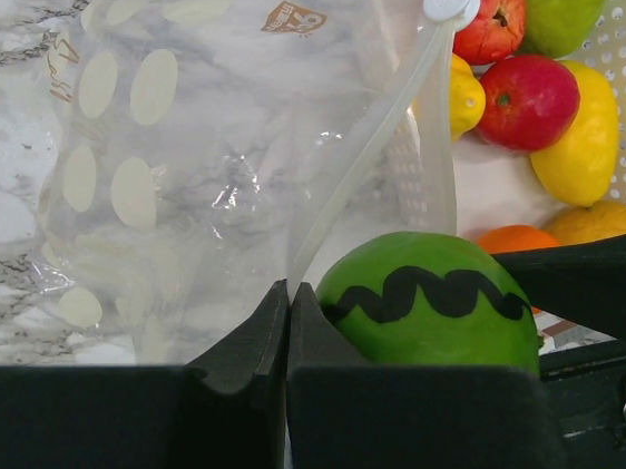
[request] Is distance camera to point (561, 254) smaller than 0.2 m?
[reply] yes
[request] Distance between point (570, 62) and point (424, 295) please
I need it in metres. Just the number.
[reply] 0.33
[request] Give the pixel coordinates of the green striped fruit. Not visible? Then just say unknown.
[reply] (427, 308)
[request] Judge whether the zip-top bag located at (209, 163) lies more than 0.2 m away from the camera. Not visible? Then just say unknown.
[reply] yes
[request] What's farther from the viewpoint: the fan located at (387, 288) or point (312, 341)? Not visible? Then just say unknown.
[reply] unknown
